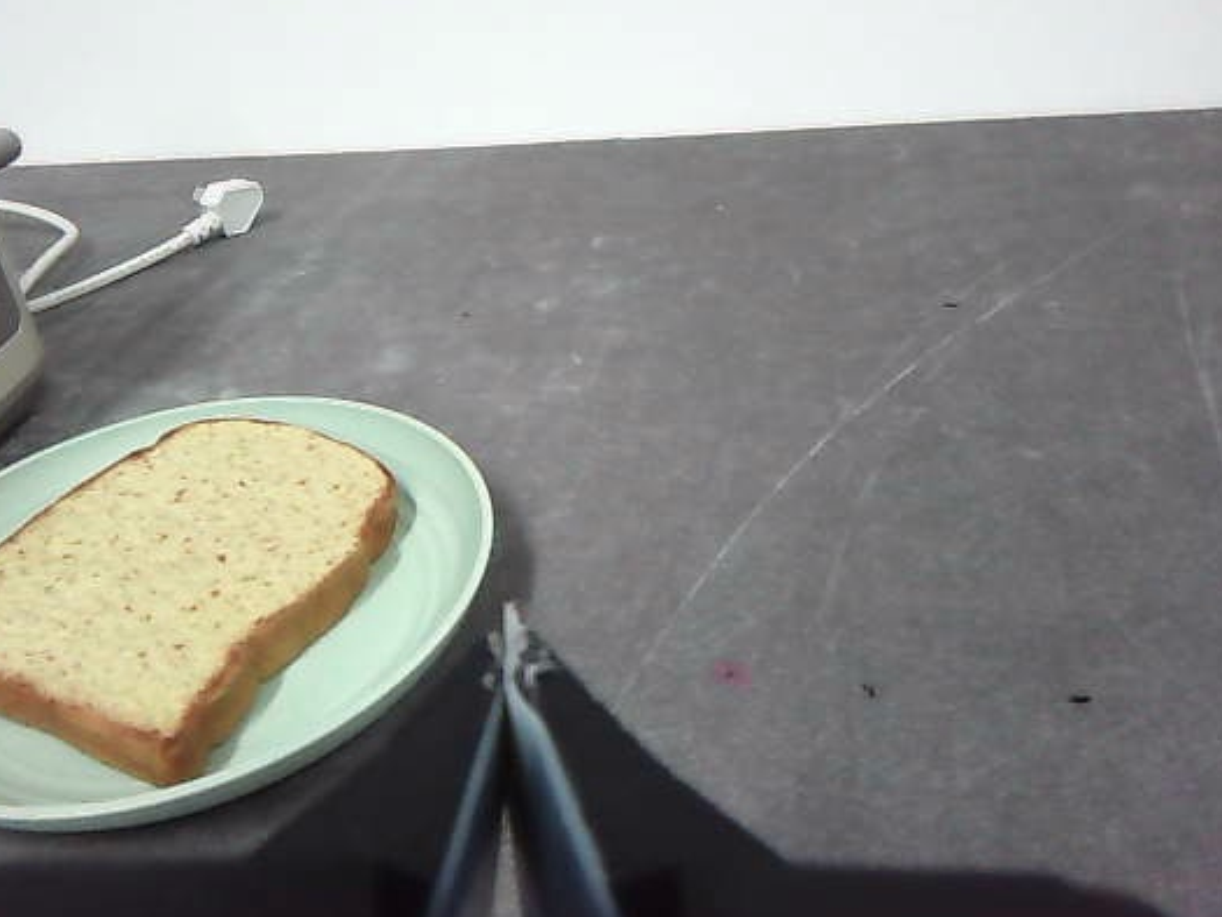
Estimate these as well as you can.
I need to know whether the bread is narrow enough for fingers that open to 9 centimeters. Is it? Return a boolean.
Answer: false
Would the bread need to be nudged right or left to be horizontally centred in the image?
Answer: right
